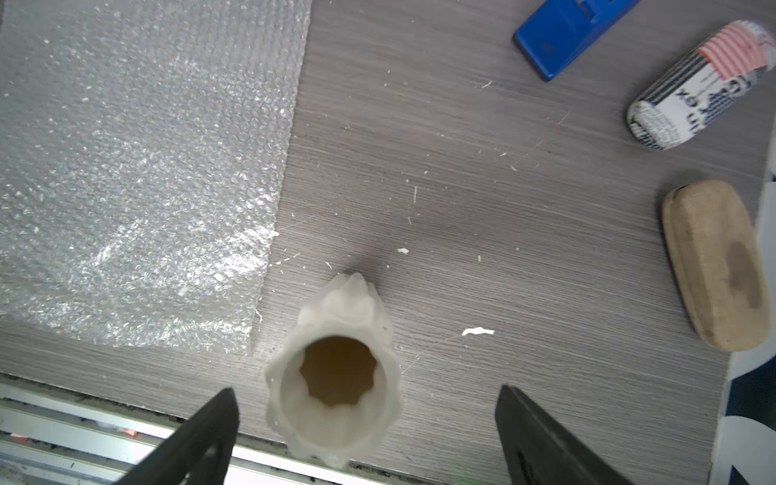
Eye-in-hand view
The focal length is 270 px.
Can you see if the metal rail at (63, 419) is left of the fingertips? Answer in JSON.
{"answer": true}
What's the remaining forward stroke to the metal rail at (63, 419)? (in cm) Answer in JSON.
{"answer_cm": 10.3}
